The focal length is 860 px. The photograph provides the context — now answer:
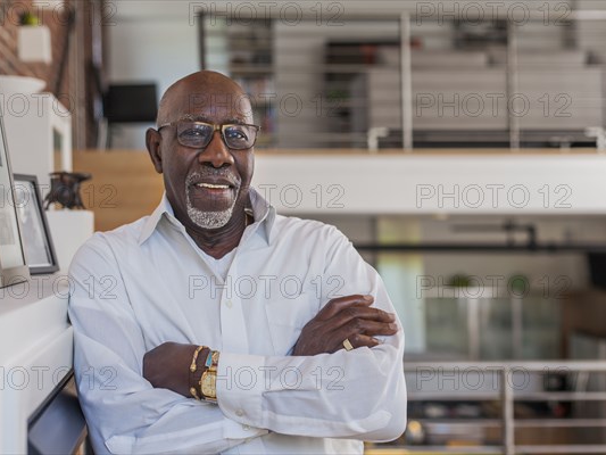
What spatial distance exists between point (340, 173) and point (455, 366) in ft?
4.36

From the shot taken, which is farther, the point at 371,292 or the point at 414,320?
the point at 414,320

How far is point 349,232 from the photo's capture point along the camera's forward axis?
337 inches

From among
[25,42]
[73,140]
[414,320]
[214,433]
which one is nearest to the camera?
[214,433]

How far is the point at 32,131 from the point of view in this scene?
9.99 feet

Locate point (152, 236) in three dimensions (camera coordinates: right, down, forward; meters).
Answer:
(-0.29, 0.02, 1.68)

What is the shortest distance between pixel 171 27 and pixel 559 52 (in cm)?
358

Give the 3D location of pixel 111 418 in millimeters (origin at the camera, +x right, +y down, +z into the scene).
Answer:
(-327, 326, 1470)

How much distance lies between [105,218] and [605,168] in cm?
260

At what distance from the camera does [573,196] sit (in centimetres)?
455

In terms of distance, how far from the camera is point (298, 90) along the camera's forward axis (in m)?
7.98

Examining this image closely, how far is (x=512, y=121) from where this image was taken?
514 centimetres

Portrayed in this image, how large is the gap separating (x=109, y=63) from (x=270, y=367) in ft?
22.0

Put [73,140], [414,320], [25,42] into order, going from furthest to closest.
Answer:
[414,320]
[73,140]
[25,42]

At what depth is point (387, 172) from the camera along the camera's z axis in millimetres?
4513

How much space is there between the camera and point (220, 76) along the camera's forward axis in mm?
1657

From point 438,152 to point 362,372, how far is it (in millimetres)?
3168

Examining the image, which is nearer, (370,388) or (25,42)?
(370,388)

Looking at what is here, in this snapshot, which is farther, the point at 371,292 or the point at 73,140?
the point at 73,140

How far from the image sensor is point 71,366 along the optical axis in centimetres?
150

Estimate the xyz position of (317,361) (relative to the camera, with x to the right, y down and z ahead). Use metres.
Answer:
(0.03, 0.23, 1.50)

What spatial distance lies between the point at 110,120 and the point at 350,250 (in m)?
5.07

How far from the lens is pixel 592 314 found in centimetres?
859
